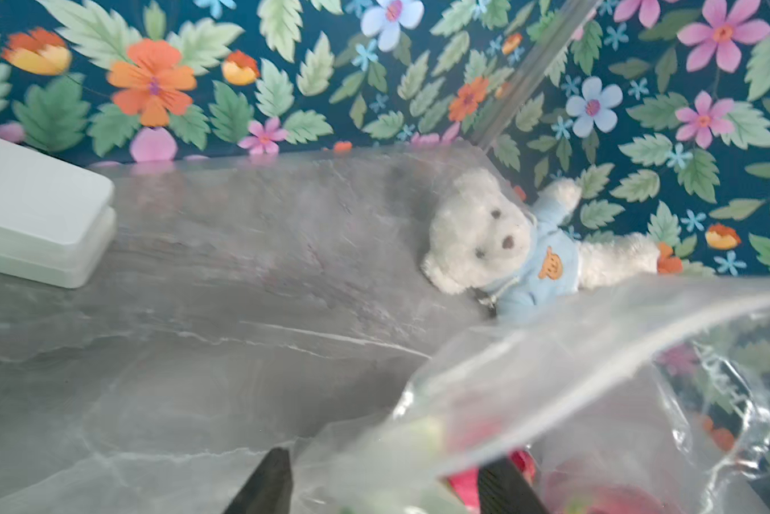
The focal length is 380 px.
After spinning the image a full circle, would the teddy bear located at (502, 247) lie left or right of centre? Right.
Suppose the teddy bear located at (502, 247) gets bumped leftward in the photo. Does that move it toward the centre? Yes.
